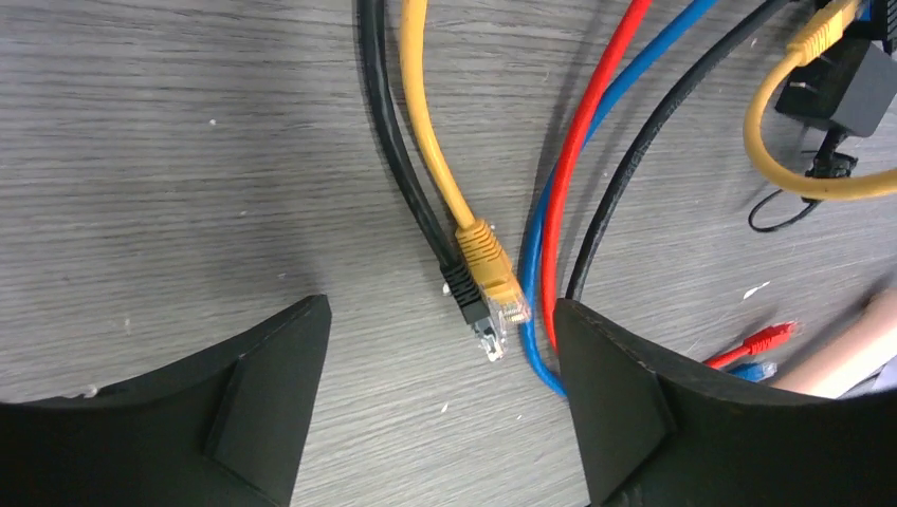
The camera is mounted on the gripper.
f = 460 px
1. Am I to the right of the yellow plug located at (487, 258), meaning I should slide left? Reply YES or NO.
NO.
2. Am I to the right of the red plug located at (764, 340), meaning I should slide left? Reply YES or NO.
NO.
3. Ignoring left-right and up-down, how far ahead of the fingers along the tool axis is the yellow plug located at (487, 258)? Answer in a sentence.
Measured along the approach axis, the fingertips are short of the yellow plug located at (487, 258) by 2.2 centimeters.
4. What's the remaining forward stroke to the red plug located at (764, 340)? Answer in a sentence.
The fingertips would draw level with the red plug located at (764, 340) after a forward move of 7.0 centimeters.
